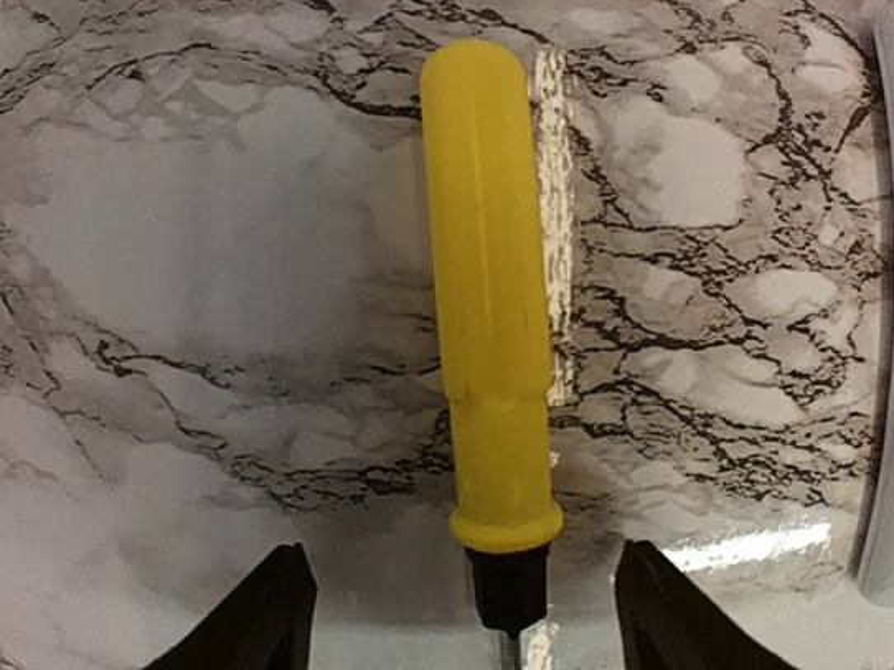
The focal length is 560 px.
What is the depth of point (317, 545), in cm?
9.9
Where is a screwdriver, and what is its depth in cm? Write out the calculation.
Location: (490, 294)
Edge pixels: (440, 357), (549, 349)
Size in pixels = √((549 − 440)² + (357 − 349)²) = 109 px
True size ≈ 1.7 cm
Distance = focal length × true size ÷ size in pixels = 560 × 1.7 ÷ 109 = 8.7 cm
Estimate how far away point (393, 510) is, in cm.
9.9
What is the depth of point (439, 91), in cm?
8.2
